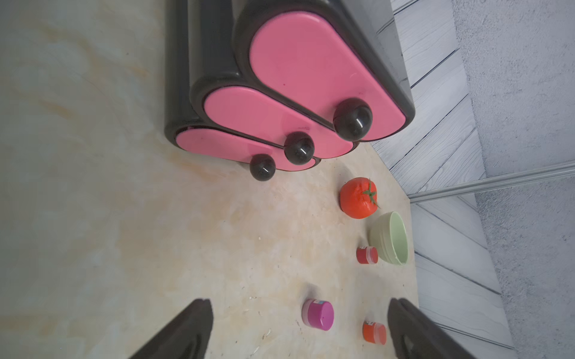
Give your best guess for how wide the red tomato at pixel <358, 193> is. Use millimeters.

72 mm

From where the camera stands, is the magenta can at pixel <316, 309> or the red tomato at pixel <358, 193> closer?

the magenta can

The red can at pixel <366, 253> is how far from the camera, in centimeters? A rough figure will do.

41 cm

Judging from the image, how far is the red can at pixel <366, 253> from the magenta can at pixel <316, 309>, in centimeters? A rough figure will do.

18 cm

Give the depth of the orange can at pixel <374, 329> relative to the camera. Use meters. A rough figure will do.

0.37 m

